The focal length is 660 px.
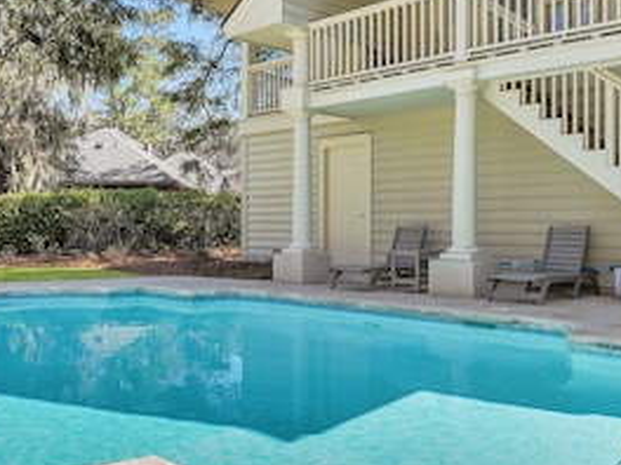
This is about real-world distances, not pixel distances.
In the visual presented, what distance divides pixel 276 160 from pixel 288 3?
3502 mm

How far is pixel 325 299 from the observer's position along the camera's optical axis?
28.3 ft

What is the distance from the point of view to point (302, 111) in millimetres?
10333

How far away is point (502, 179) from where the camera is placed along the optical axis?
9.65 metres

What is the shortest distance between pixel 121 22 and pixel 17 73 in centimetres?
320

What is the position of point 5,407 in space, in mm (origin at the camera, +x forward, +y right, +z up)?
(4761, -2115, -1222)

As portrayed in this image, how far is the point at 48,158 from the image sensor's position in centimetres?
1730

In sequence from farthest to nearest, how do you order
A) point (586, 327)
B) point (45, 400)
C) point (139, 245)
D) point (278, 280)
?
point (139, 245), point (278, 280), point (586, 327), point (45, 400)

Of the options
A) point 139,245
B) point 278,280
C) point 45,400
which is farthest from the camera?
point 139,245

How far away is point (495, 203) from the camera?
972cm

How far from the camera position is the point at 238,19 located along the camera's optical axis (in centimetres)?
1052

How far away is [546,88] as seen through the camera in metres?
8.58

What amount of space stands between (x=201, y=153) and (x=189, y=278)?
39.0 ft

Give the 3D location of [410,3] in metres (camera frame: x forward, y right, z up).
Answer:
(9.16, 1.43, 3.23)

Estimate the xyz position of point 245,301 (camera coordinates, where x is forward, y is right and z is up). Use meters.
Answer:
(9.32, -0.88, -0.96)

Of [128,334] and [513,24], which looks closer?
[128,334]

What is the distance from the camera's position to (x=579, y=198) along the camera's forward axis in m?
8.84

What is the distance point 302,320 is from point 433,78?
12.0 ft

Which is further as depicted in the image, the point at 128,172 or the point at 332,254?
the point at 128,172

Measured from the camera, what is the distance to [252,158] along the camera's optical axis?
43.4ft

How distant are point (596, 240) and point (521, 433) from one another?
545cm

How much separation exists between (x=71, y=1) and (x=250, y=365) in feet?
47.3
